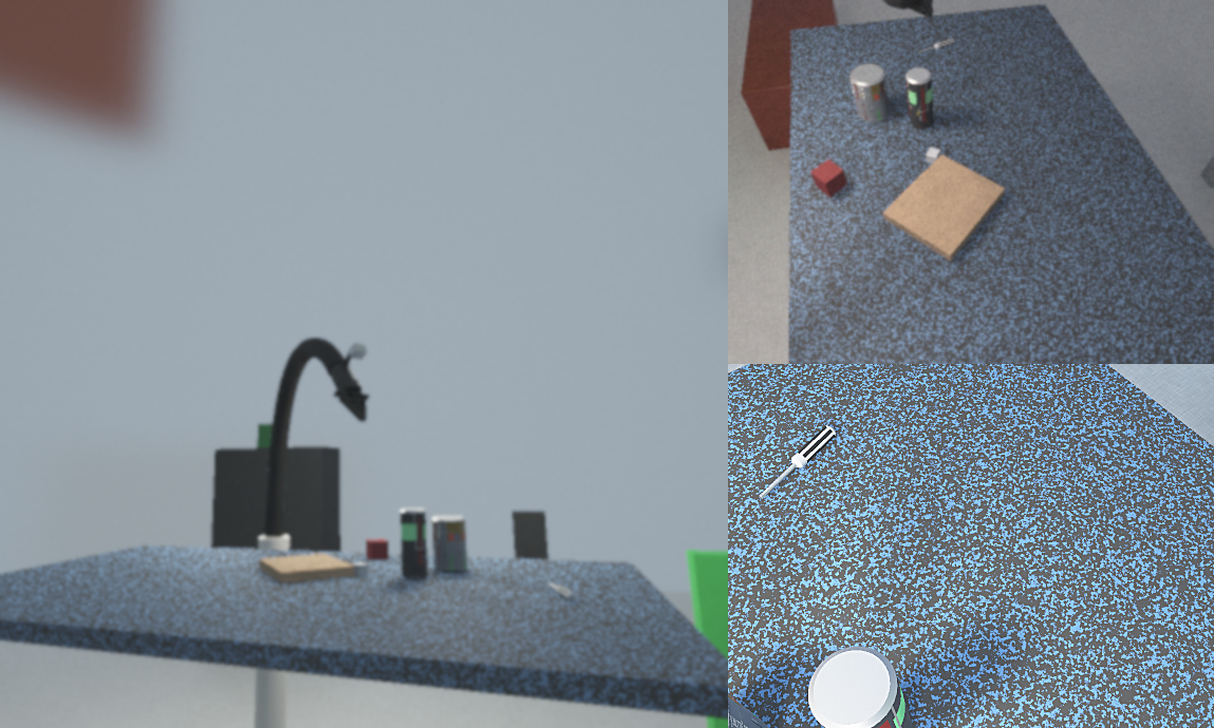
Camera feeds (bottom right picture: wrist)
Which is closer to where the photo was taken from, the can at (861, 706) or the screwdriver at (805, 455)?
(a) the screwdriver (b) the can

(b) the can

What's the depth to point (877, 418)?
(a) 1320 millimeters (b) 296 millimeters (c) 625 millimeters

(c) 625 millimeters

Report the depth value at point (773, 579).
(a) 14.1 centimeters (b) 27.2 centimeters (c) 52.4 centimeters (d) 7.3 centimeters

(c) 52.4 centimeters

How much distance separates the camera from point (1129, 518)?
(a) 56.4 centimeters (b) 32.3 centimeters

(a) 56.4 centimeters

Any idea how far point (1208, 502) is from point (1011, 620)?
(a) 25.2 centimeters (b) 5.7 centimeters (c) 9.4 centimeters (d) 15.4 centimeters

(a) 25.2 centimeters

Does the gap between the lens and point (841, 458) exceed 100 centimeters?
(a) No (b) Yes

(a) No

